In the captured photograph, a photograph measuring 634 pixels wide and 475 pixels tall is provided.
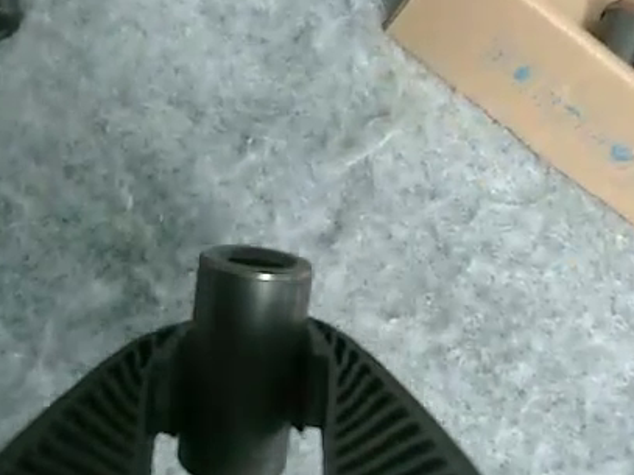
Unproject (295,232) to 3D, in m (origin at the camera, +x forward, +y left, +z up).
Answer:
(0.217, 0.007, 0.001)

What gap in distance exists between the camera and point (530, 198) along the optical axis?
0.26 metres

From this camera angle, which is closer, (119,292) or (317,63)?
(119,292)

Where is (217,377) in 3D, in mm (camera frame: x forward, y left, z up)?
(112, 16, -22)

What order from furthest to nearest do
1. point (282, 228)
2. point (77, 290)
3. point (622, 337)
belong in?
point (622, 337) > point (282, 228) > point (77, 290)

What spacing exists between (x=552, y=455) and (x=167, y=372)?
0.16 metres

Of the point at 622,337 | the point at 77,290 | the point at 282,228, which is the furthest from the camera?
the point at 622,337

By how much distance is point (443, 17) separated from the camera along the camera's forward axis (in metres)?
0.23

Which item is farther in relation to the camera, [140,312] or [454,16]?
[454,16]

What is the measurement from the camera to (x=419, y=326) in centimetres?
22.3

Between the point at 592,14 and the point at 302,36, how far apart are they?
5.32 inches

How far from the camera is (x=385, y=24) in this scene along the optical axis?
0.839 ft

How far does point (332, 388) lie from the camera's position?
0.11 metres

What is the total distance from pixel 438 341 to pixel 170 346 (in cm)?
12.5

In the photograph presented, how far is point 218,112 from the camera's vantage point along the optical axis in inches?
8.71

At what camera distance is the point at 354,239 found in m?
0.23

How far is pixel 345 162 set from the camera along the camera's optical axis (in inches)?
9.16

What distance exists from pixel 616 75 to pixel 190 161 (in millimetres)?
133

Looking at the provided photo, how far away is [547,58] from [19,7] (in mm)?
165

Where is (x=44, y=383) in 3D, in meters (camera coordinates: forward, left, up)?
(0.177, 0.069, -0.037)

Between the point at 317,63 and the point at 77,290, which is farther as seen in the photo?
the point at 317,63

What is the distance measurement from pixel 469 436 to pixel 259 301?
5.05 inches

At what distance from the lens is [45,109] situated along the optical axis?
201 mm
